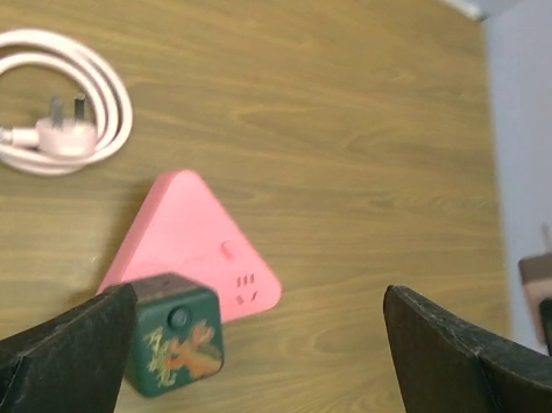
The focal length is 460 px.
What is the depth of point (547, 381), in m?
0.072
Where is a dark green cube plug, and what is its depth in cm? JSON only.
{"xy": [177, 343], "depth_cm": 25.9}
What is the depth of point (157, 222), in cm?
31.0
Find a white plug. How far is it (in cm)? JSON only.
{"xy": [66, 137], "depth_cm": 29.4}
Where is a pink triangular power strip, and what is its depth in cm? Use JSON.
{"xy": [183, 233], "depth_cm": 32.2}
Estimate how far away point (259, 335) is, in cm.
39.9
